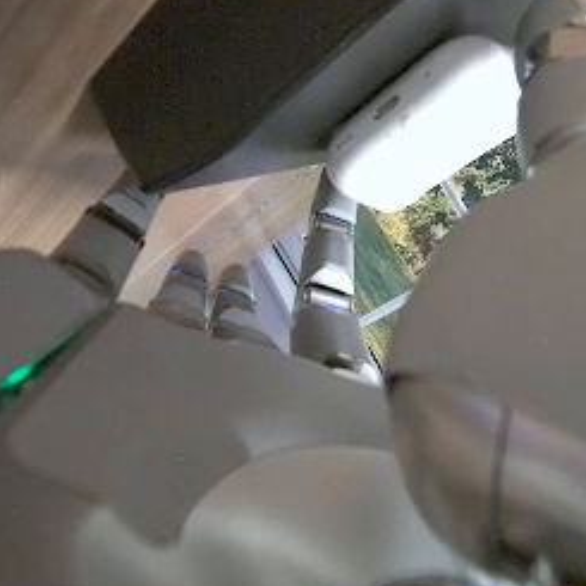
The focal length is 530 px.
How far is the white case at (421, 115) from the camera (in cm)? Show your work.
Physical span: about 2.9 cm
Edges: (398, 82), (457, 169)
Span in pixels = sqrt((457 - 398)^2 + (169 - 82)^2) = 105 px
Depth = focal length * physical span / span in pixels = 530 * 2.9 / 105 = 14.6 cm
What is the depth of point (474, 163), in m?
0.58
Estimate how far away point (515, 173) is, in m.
0.57
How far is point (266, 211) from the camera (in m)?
0.44
